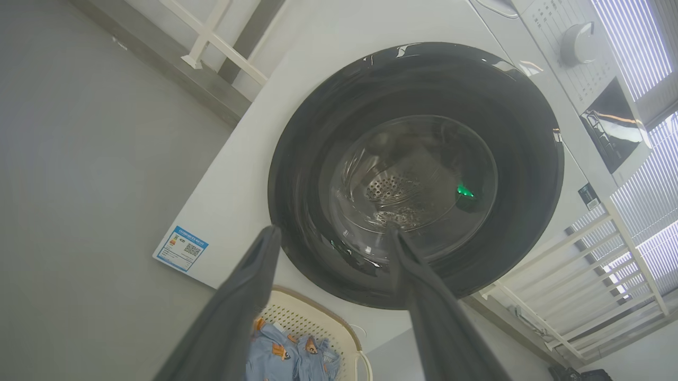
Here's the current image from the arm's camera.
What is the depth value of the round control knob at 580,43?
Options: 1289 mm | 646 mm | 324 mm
324 mm
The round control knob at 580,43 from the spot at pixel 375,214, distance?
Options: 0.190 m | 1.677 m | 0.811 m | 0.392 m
0.392 m
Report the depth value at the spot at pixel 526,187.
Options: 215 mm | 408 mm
408 mm
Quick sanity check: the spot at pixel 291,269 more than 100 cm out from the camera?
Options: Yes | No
No
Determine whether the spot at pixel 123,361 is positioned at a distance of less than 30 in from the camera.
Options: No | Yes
Yes
